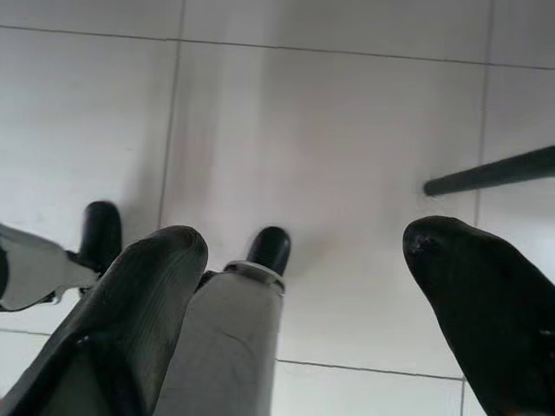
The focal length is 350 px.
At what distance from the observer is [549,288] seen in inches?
2.49

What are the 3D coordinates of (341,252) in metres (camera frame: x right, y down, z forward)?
(0.110, 0.086, 0.595)

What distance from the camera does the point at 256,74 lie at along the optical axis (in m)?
0.620

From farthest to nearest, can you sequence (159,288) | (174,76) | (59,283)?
(174,76)
(59,283)
(159,288)

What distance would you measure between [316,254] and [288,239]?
54mm

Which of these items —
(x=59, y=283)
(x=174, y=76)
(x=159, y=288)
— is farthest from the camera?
(x=174, y=76)

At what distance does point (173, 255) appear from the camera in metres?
0.079

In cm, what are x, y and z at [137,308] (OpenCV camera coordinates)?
(-2.4, 1.9, 6.1)

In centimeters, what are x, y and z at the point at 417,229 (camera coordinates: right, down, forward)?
(3.8, 0.7, 9.5)

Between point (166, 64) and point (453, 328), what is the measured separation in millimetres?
660

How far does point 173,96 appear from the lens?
62.9cm

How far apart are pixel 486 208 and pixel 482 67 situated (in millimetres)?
249

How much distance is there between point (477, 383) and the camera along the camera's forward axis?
7.3 cm

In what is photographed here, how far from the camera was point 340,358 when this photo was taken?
0.590 meters

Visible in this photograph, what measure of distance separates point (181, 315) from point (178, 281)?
0.012 m

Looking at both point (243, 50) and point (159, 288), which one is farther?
point (243, 50)

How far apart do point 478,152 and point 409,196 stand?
0.141 m

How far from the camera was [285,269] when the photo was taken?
1.972 ft

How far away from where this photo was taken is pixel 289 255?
1.959 feet

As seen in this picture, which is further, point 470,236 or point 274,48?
point 274,48

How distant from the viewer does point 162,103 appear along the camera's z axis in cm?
63.0

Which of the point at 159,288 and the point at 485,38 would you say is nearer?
the point at 159,288
